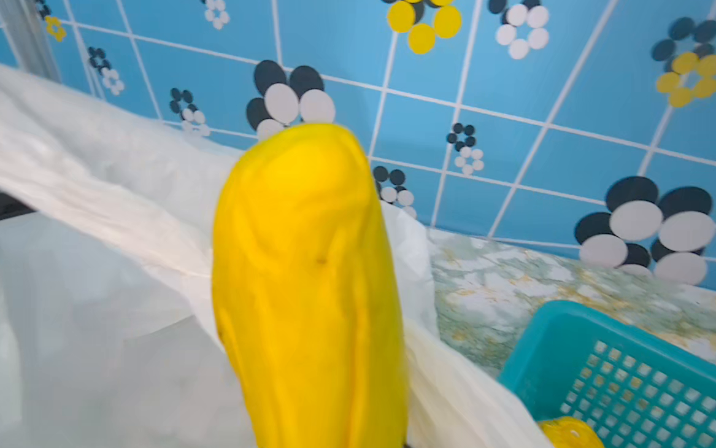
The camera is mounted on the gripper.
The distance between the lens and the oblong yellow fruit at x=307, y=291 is 7.0 centimeters.
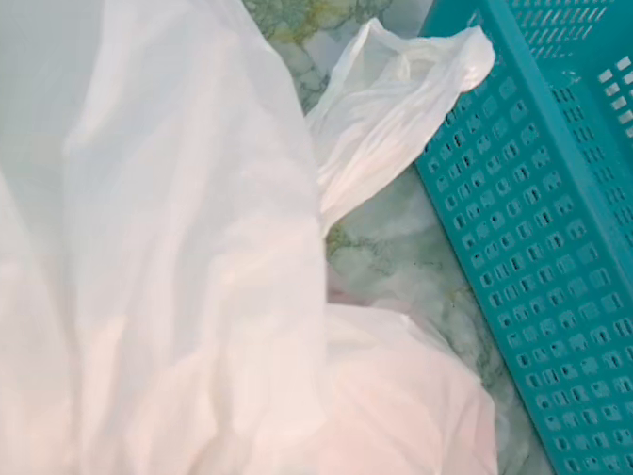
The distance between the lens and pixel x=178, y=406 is 6.8 centimeters.
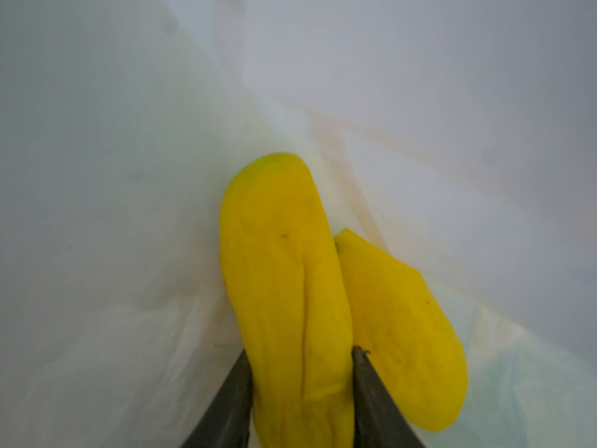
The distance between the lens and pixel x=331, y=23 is 16.8 centimeters.
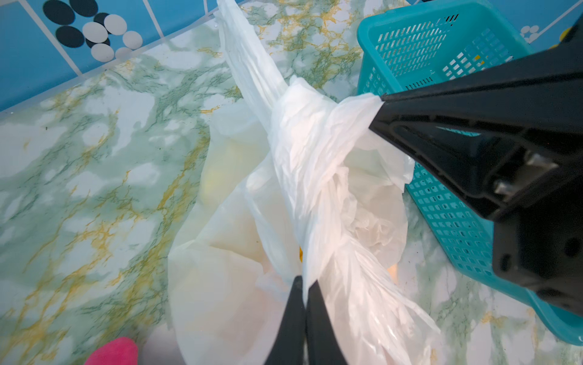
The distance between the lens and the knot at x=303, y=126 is 9.4 centimeters.
